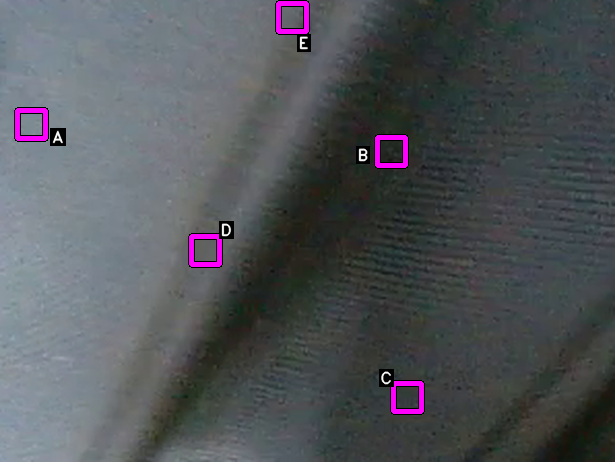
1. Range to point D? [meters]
Around 0.098 m
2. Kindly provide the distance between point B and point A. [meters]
Around 0.049 m
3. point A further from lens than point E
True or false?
True
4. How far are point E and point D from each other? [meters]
Around 0.030 m
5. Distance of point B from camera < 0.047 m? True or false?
False
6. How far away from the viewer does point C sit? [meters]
Around 0.091 m
